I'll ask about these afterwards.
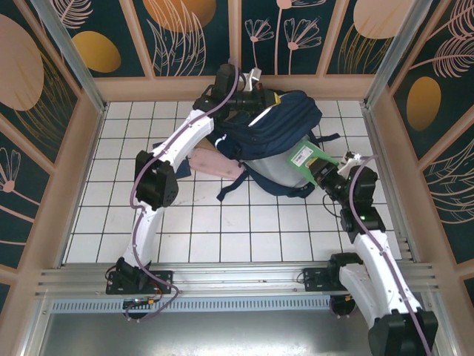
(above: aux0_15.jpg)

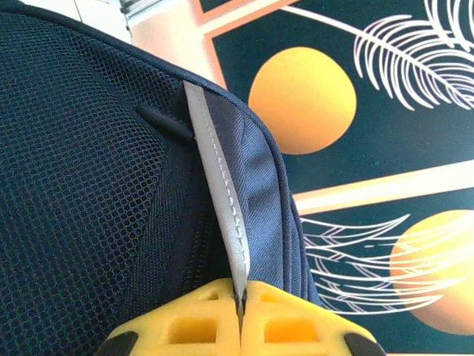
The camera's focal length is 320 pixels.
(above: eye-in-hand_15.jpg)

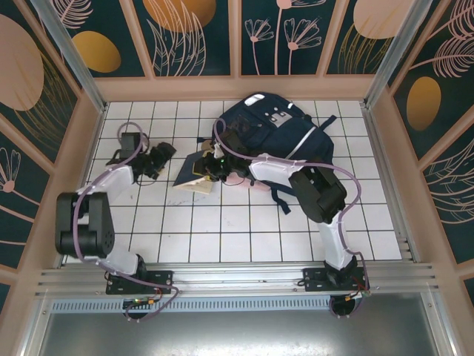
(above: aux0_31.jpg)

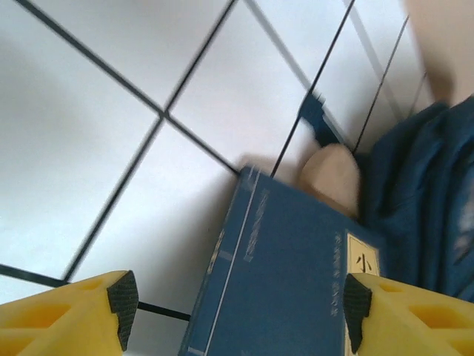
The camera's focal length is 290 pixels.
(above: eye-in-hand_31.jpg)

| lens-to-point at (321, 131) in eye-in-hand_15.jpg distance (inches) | 22 |
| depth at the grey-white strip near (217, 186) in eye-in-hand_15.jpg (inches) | 4 |
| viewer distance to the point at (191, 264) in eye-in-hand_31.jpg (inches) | 7 |
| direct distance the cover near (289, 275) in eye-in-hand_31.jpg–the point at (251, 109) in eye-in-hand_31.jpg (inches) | 4 |
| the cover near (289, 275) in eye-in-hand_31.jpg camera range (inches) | 7 |
